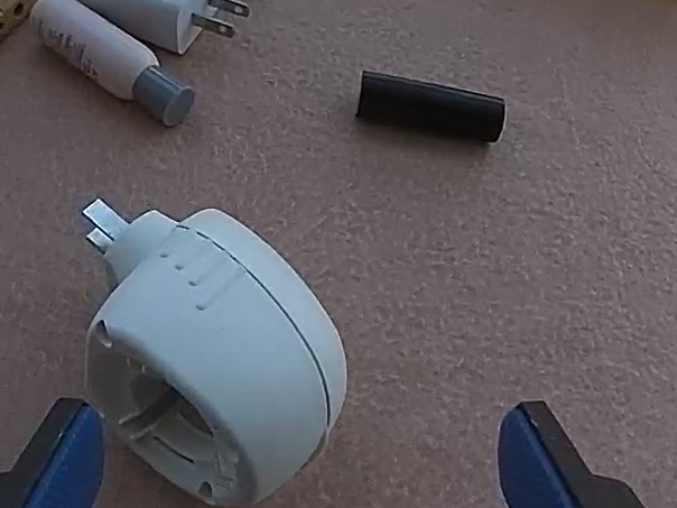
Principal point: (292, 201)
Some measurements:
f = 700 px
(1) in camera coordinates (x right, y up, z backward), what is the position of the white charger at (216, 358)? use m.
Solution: (-0.016, -0.026, -0.137)
